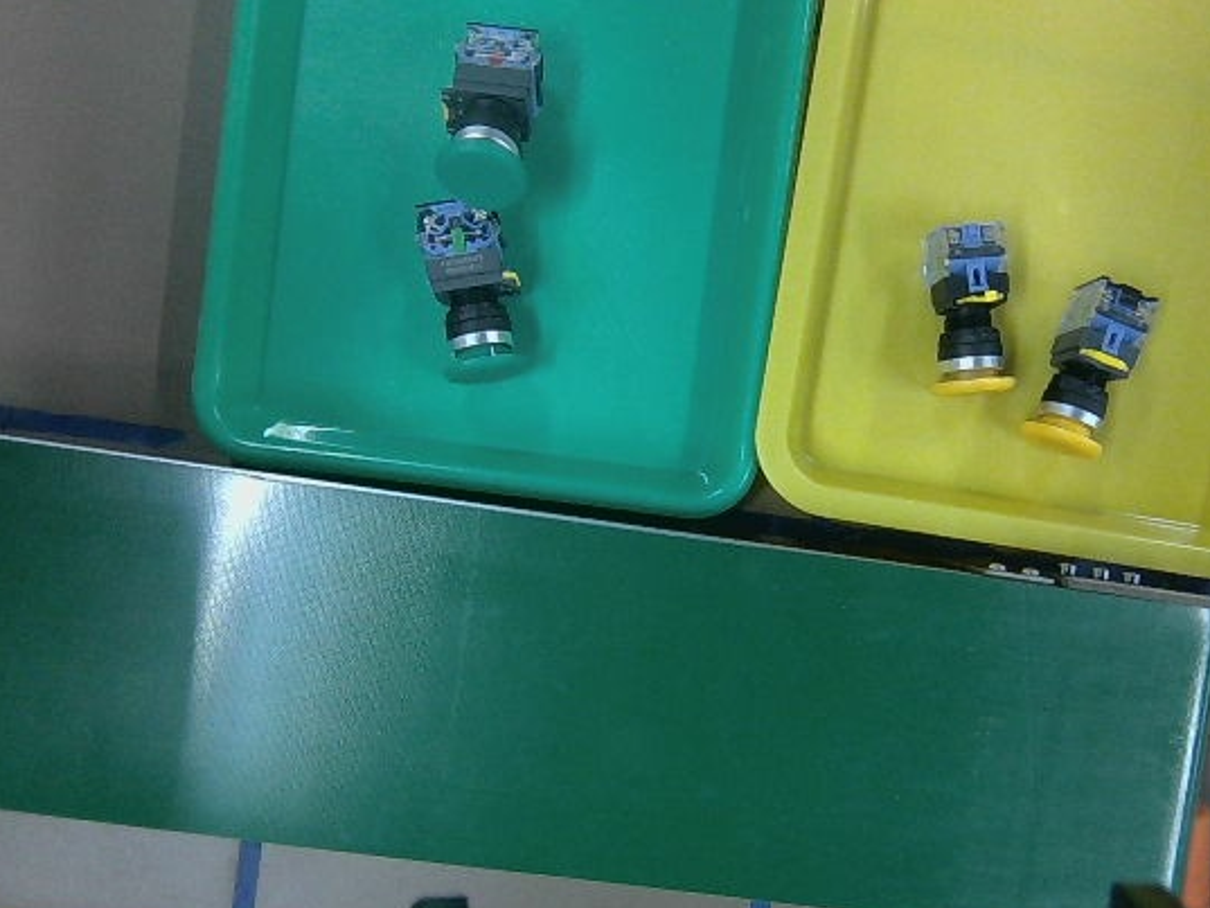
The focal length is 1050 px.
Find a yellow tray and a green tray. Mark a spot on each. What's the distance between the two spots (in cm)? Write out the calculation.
Yellow tray: at (1175, 147), depth ≈ 50.8 cm
Green tray: at (643, 233), depth ≈ 49.5 cm
Offset in the image plane ≈ 26.1 cm
Depth offset = 50.8 - 49.5 = 1.3 cm
Straight-line distance = √(offset in the image plane² + depth offset²) = √(26.1² + 1.3²) = 26.1 cm
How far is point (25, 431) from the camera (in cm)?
48.5
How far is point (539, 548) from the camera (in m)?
0.433
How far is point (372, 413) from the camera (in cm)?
49.2
